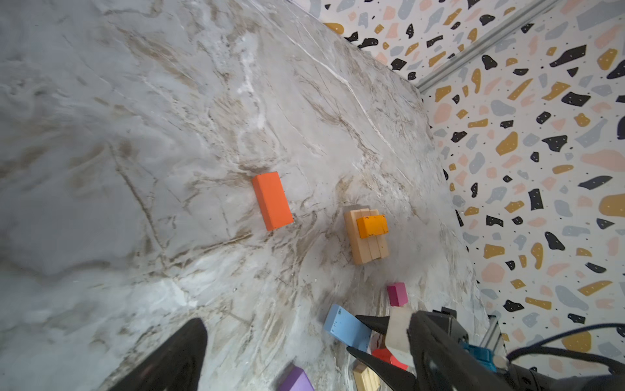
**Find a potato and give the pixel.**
I can't see the potato here.

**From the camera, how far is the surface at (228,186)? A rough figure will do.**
0.24 m.

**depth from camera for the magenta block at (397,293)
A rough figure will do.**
0.36 m.

